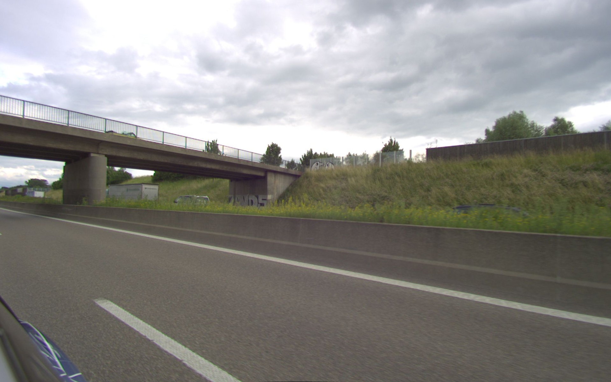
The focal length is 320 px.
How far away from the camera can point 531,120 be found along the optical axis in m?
39.8

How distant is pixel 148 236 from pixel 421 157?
33.8 meters

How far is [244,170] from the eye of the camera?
130ft

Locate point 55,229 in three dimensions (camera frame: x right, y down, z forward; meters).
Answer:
(-11.44, 1.77, 14.81)

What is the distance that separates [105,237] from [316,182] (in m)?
33.3

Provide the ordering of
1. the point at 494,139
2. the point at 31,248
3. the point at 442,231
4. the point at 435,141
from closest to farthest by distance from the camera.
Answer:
the point at 442,231 → the point at 31,248 → the point at 494,139 → the point at 435,141

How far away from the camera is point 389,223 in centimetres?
642

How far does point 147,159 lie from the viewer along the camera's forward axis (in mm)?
28446

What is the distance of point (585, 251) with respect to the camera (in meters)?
4.42

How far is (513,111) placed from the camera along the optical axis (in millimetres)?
40593

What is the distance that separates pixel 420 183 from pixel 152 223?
89.1 feet

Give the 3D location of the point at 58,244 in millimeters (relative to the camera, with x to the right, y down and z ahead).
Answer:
(-7516, 1651, 9855)

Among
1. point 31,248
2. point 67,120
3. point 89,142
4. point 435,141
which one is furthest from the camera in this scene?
point 435,141

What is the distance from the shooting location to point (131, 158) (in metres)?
27.3

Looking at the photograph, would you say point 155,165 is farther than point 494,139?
No

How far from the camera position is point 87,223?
1750 centimetres

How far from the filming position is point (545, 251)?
464 cm

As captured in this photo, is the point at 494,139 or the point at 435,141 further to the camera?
the point at 435,141

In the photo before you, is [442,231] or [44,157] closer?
[442,231]

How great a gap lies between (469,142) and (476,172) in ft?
17.3

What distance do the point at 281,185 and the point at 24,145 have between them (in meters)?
29.3

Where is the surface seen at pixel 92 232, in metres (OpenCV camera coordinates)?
(-8.62, 1.71, 13.11)

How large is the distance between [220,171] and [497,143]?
102ft
